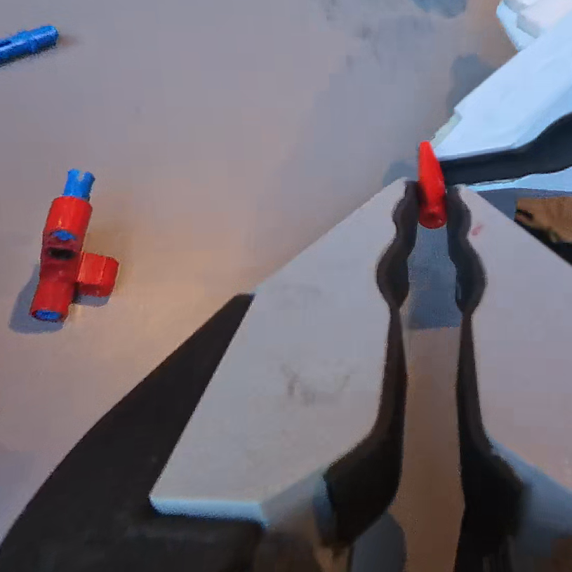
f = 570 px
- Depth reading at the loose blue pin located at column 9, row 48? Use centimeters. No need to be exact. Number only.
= 17
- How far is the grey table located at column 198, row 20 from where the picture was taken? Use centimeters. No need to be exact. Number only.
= 21
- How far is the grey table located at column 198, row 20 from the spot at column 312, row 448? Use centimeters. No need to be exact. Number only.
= 18
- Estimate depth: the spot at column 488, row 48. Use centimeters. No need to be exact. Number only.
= 27
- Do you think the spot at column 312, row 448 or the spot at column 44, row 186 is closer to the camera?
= spot at column 312, row 448
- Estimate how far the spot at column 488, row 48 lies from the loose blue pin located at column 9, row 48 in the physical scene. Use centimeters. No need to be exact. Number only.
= 21
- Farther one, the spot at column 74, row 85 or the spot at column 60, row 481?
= spot at column 74, row 85
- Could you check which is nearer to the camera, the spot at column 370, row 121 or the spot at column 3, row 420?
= spot at column 3, row 420
